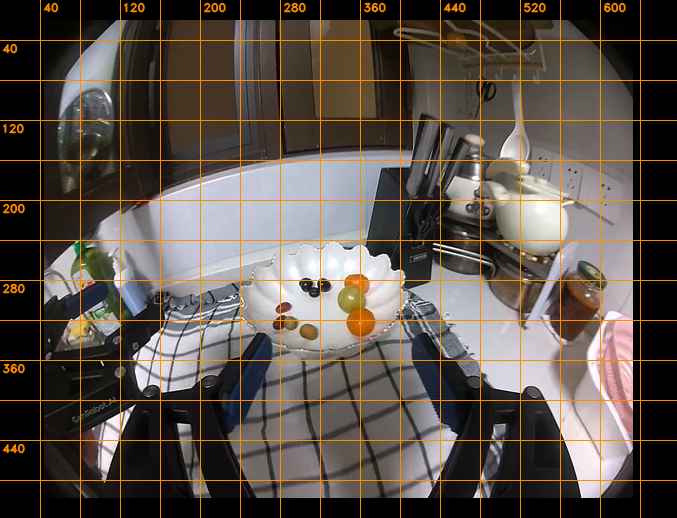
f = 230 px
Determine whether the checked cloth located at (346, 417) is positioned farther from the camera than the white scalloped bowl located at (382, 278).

No

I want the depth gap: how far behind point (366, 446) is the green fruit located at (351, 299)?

About 16.9cm

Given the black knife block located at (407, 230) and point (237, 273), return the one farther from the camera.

Point (237, 273)

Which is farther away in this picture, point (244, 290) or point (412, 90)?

Point (412, 90)

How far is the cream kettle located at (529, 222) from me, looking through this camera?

About 27.2cm

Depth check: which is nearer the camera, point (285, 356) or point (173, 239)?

Point (285, 356)

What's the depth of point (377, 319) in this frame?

About 36.5cm

